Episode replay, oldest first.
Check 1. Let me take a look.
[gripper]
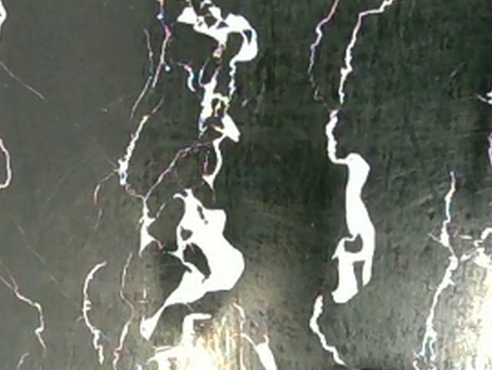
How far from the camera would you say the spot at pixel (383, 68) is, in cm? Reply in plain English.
The depth is 26.2 centimetres.

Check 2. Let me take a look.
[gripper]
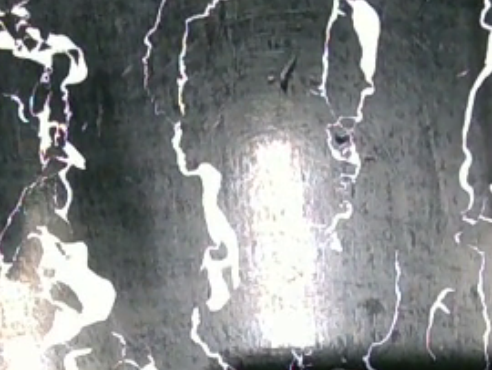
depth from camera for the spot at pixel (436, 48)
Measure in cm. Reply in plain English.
26.1 centimetres or so.

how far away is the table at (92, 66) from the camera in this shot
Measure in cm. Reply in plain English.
Estimated at 23.7 centimetres.

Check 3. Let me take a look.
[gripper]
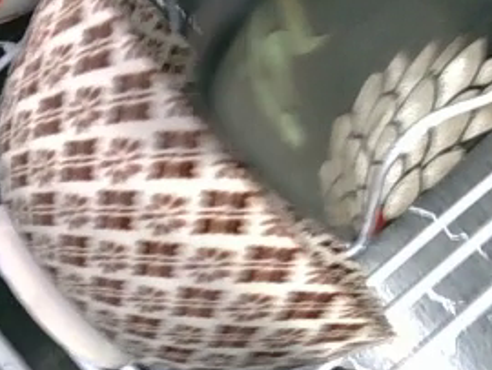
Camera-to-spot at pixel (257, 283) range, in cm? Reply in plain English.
About 14.2 centimetres.

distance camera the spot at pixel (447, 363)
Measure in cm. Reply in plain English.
26.3 centimetres from the camera.

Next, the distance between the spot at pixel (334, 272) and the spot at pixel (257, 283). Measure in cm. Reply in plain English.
Estimated: 1.5 centimetres.

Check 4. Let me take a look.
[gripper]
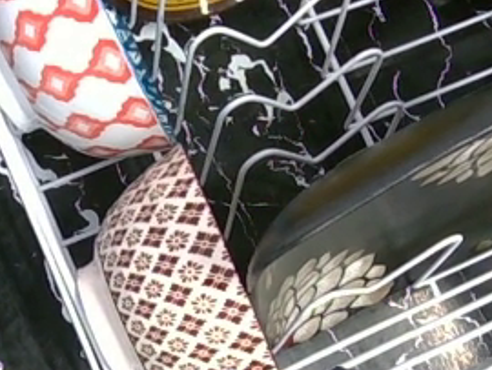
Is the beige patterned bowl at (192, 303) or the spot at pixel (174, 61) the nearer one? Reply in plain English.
The beige patterned bowl at (192, 303) is the nearer one.

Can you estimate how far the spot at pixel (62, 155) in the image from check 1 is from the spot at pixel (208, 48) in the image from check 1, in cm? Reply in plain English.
Just about 6.8 centimetres.

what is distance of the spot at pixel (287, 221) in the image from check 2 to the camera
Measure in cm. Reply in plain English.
I'd say 25.8 centimetres.

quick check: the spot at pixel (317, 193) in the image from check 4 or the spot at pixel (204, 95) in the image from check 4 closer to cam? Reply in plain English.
The spot at pixel (317, 193) in the image from check 4.

